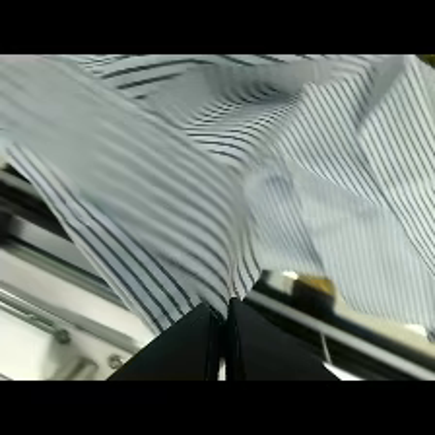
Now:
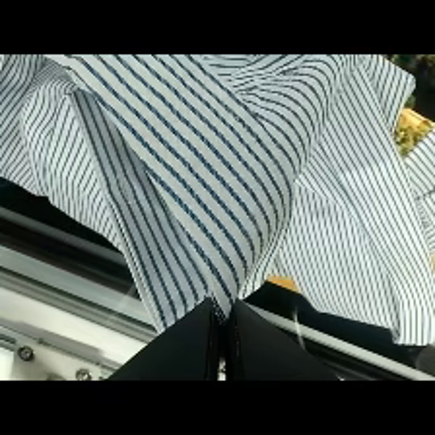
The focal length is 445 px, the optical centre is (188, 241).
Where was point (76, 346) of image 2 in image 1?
[110, 333]
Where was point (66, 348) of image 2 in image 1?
[100, 334]
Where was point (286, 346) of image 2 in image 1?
on the gripper
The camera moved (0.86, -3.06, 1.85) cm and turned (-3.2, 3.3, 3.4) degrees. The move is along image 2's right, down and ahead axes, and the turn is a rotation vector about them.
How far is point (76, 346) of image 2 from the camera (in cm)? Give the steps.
In image 1: (110, 333)
Lens distortion: small
With the camera's turn undone = (110, 333) rotated by (3.2, -3.3, -3.4) degrees = (89, 313)
Parallax in y = 313 - 346 = -33 px
Pixels from centre = 313 - 241 = 72 px
Depth = (focal length * move down - pixels from centre * move ahead) / parallax = (445 * (-3.06) - 72 * 1.85) / (-33) = (-1361.7 - 133.2) / (-33) = -1494.9 / (-33) = 45.3 cm
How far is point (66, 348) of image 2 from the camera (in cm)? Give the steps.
In image 1: (100, 334)
Lens distortion: small
With the camera's turn undone = (100, 334) rotated by (3.2, -3.3, -3.4) degrees = (79, 315)
Parallax in y = 315 - 348 = -33 px
Pixels from centre = 315 - 241 = 74 px
Depth = (focal length * move down - pixels from centre * move ahead) / parallax = (445 * (-3.06) - 74 * 1.85) / (-33) = (-1361.7 - 136.9) / (-33) = -1498.6 / (-33) = 45.4 cm
